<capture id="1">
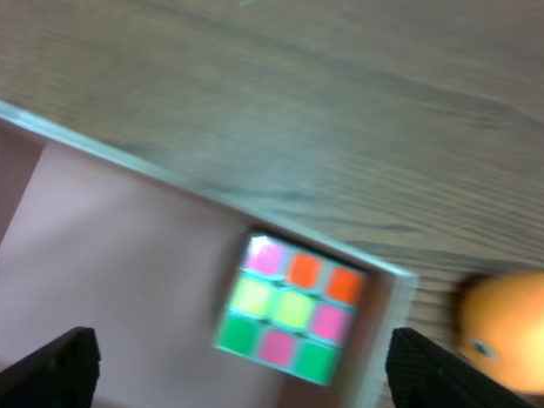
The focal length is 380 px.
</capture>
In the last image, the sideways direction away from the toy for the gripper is left.
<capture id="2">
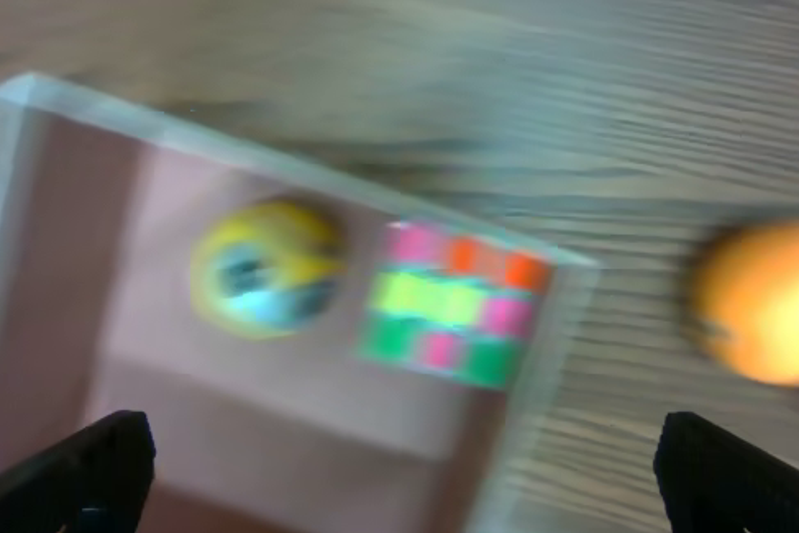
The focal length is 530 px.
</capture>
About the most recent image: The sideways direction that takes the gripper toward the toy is left.
